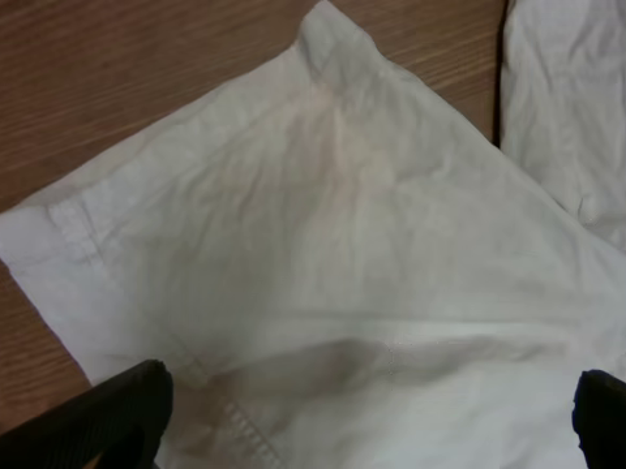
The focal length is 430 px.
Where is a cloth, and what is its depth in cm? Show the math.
Pixel: (305, 246)
Edge pixels: (168, 429), (540, 189)
Apparent size = sqrt((540 - 168)^2 + (429 - 189)^2) = 443 px
True size: about 29.2 cm
Distance from the camera = focal length * true size / apparent size = 430 * 29.2 / 443 = 28.3 cm
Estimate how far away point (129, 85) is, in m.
0.255
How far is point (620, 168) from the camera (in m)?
0.320
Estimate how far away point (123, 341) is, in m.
0.252
